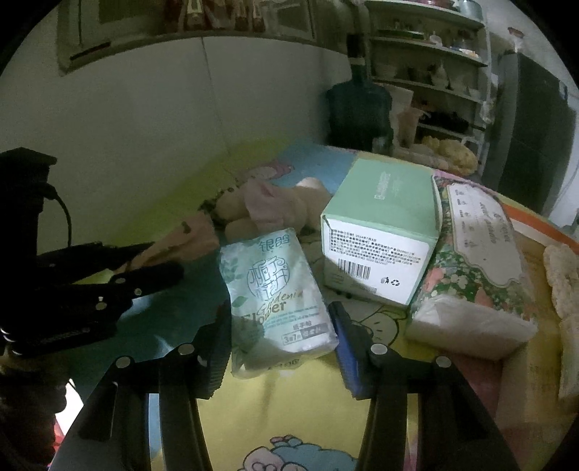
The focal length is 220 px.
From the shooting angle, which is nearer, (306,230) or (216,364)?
(216,364)

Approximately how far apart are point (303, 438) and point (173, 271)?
13.5 cm

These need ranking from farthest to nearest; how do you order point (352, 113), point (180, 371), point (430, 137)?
point (430, 137) > point (352, 113) > point (180, 371)

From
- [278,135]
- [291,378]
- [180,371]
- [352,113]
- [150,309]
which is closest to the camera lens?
[180,371]

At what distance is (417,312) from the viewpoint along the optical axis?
0.337 ft

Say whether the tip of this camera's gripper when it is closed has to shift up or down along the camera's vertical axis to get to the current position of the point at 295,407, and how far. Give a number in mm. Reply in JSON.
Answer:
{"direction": "down", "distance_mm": 56}

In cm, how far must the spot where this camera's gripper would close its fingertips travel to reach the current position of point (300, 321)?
3.2

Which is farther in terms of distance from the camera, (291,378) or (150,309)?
(150,309)

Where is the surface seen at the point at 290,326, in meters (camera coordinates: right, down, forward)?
(0.002, 0.036, 0.097)

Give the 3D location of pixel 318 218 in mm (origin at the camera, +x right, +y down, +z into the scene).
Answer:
(29, -25, 194)

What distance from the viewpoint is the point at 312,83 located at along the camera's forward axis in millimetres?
634

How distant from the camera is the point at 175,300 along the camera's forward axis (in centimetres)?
17.1

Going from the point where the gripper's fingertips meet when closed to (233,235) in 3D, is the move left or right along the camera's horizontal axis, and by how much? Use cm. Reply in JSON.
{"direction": "left", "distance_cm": 4.1}

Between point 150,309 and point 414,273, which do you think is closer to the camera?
point 414,273

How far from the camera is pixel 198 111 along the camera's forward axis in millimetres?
322

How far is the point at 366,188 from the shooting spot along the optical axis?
13.2 cm

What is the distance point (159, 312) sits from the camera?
16.3cm

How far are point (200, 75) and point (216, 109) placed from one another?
0.081 meters

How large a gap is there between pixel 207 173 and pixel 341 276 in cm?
31.5

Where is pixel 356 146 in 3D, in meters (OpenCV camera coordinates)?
(0.294, -0.415, 0.822)

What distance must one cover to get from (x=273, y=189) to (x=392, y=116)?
115.1 cm

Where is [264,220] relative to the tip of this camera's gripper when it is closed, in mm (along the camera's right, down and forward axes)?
(-17, -57, 40)

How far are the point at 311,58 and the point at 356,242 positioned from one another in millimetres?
810

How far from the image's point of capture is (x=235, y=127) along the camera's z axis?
1.354 feet

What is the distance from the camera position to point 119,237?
259 millimetres

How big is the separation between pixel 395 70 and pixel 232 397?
198.9cm

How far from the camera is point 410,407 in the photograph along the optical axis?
91 millimetres
